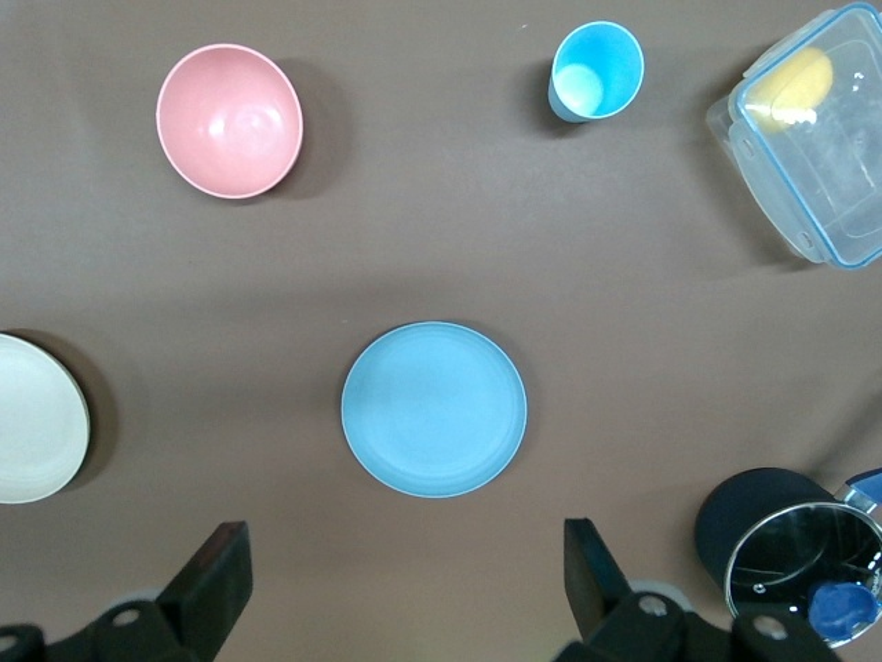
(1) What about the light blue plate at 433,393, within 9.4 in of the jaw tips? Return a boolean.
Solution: False
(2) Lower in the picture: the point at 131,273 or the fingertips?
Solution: The fingertips
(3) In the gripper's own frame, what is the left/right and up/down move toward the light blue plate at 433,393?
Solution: 0.1 in to the right and 2.2 in down
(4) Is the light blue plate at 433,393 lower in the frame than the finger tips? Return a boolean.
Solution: False
